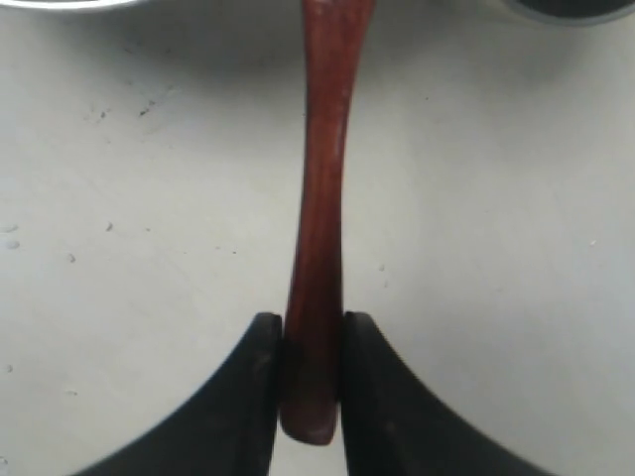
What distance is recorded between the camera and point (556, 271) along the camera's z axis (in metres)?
0.258

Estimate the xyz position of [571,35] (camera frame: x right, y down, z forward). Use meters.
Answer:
(0.099, -0.071, 0.192)

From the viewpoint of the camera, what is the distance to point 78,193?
0.634 feet

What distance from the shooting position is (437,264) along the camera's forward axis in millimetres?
243

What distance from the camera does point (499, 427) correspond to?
32.4 centimetres

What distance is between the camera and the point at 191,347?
24.6cm

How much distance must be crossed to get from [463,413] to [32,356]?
0.808 ft

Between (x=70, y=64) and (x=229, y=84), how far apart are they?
0.176 feet

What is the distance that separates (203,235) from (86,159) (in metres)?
0.055

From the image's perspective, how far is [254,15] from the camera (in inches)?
6.73

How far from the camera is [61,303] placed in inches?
8.60

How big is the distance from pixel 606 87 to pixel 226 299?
19.1cm

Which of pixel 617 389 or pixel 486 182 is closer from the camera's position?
pixel 486 182

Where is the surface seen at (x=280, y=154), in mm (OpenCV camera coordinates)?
(-15, -26, 199)

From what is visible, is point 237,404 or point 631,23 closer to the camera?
point 237,404

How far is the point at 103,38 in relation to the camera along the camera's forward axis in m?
0.167

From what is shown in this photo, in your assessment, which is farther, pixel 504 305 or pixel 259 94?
pixel 504 305

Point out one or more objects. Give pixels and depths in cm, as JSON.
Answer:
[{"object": "handle", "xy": [320, 248], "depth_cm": 10.1}]
